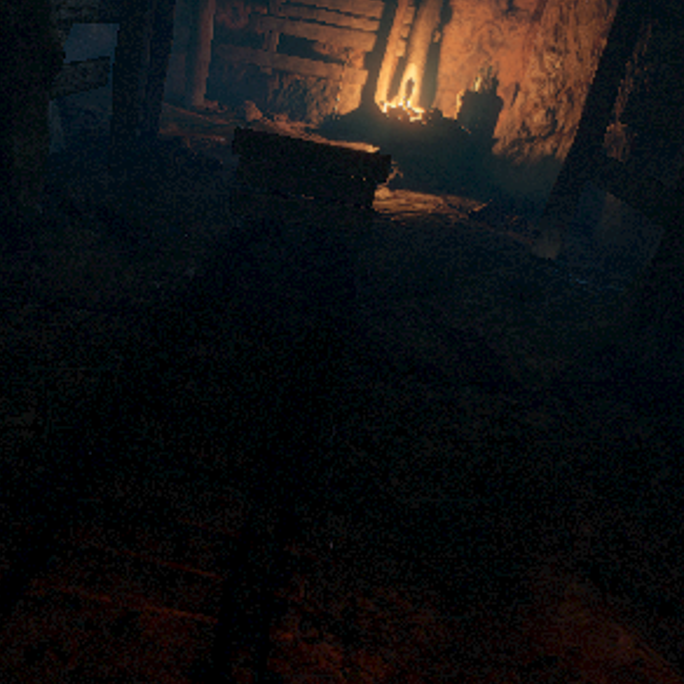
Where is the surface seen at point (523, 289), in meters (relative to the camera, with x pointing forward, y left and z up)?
(6.32, -1.41, 0.42)

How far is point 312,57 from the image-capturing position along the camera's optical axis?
12.7 m

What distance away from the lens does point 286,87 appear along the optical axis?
1286 cm

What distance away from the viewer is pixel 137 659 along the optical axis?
1.94m

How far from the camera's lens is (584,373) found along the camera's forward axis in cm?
486

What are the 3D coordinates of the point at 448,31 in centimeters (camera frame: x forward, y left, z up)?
(1257, -162, 501)

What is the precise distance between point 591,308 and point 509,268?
0.88m

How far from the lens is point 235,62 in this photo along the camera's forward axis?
12945 mm

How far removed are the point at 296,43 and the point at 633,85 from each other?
673 cm

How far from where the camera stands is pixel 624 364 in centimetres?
503

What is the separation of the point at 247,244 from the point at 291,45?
837cm

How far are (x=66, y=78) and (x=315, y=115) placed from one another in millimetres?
7378

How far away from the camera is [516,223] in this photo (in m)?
8.90

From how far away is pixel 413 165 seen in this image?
10.5 meters

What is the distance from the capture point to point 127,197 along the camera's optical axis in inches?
247

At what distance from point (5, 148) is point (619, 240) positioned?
19.0ft

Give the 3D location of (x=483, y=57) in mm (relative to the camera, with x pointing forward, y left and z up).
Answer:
(12771, -2207, 4637)
